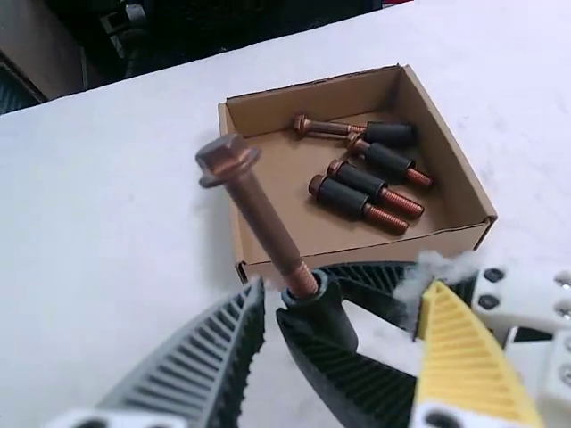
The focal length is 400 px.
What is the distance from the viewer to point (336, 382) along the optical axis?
10.0 centimetres

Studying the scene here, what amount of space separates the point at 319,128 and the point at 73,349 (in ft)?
0.775

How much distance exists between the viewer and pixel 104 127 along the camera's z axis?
379mm

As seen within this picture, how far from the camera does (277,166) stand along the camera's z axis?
31.5cm

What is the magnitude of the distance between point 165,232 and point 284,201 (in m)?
0.091

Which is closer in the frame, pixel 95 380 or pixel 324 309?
pixel 324 309

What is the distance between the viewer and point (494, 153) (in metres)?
0.277

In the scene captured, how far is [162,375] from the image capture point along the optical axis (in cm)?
8.8

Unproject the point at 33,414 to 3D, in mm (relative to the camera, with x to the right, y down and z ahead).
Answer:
(-155, 121, 245)

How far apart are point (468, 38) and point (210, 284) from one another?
0.971 ft

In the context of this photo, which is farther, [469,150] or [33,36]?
[33,36]

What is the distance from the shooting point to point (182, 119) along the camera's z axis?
363 millimetres

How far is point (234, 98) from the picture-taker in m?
0.325

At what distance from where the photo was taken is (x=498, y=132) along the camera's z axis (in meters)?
0.286

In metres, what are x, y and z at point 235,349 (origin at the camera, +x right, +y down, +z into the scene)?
(-0.013, 0.033, 0.099)

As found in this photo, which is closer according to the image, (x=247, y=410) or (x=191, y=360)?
(x=191, y=360)

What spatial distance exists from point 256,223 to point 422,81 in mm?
274
